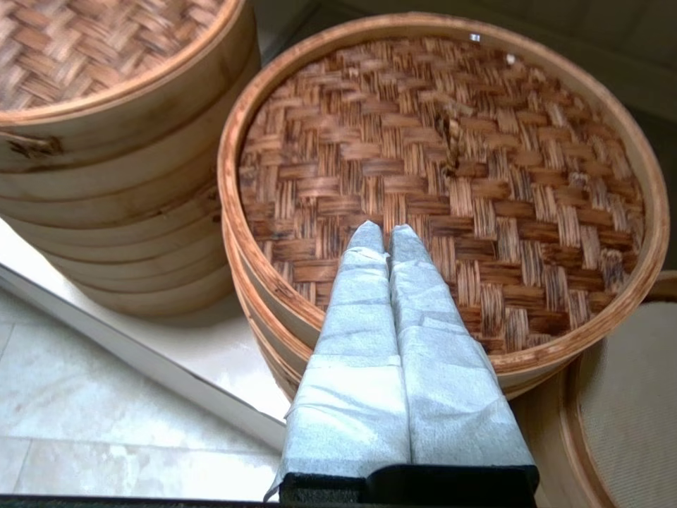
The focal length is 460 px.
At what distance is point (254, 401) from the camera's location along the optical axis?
48.9 centimetres

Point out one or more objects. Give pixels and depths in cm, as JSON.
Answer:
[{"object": "lid", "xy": [457, 177], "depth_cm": 27.4}]

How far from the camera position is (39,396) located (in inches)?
57.51

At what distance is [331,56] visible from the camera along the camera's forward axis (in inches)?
13.09

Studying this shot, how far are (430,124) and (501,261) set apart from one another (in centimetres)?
10.2

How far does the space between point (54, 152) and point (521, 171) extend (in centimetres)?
28.7

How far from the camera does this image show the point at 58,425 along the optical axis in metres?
1.415

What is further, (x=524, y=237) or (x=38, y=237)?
(x=38, y=237)

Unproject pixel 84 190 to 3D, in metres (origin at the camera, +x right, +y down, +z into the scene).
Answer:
(-0.176, -0.044, 0.319)

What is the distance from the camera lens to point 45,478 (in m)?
1.346

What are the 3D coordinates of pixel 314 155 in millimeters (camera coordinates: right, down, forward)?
(-14, -61, 285)

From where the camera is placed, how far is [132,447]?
4.521ft

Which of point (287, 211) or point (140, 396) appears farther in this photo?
point (140, 396)

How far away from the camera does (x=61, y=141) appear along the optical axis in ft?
0.916

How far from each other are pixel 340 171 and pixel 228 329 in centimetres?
30.8

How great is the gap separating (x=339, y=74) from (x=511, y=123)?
122mm

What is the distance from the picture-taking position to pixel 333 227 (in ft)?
0.853
